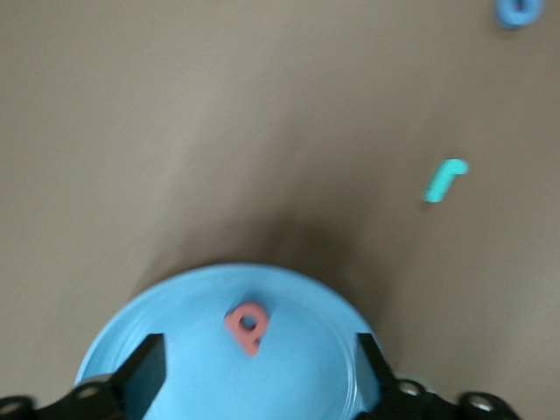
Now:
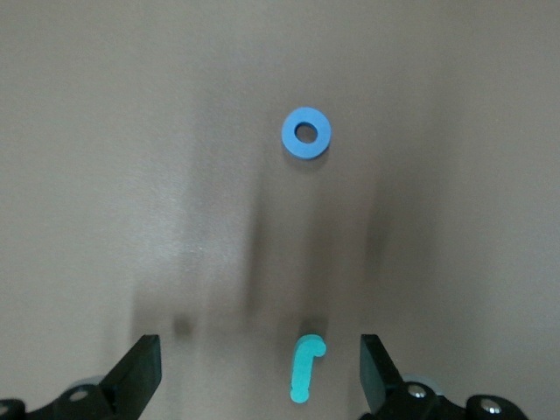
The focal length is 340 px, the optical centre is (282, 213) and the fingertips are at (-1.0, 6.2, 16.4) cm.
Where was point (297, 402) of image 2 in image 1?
[428, 201]
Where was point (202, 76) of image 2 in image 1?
out of view
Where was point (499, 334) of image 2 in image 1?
out of view
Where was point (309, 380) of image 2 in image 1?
[445, 188]
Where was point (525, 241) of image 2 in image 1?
out of view
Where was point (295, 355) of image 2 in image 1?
[437, 170]
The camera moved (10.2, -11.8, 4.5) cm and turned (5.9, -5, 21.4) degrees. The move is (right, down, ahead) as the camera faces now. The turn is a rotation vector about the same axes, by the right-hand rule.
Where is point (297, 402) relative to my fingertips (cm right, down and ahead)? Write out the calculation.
Match in image 1: (428, 201)
Lens distortion: small
Corrected for the turn = (428, 201) rotated by (-5.9, 5, -21.4) degrees = (454, 176)
Shift in y = 176 - 402 = -226 px
Pixels from centre = 176 - 213 = -37 px
Depth = (focal length * move down - pixels from centre * move ahead) / shift = (340 * (-11.8) - (-37) * 4.5) / (-226) = (-4012 - (-166.5)) / (-226) = -3845.5 / (-226) = 17.0 cm
Right of the camera = (x - centre x) * depth / focal length = (297 - 282) * 17.0 / 340 = 0.8 cm
Down from the camera = (y - centre y) * depth / focal length = (402 - 213) * 17.0 / 340 = 9.4 cm
Offset = (right, down, depth) - fingertips = (0.8, 9.4, 17.0) - (-1.0, 6.2, 16.4) = (1.8, 3.2, 0.6) cm
If I closed now, would that point be between the fingertips? no
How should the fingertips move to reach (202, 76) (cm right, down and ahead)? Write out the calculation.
Match in image 1: out of view, so can't triangulate
Depth ≈ 17.4 cm
Right of the camera = (x - centre x) * depth / focal length = (202 - 282) * 17.4 / 340 = -4.1 cm
Down from the camera = (y - centre y) * depth / focal length = (76 - 213) * 17.4 / 340 = -7.0 cm
Offset = (right, down, depth) - fingertips = (-4.1, -7.0, 17.4) - (-1.0, 6.2, 16.4) = (-3.1, -13.2, 1.0) cm
If I closed now, would that point be between the fingertips? no
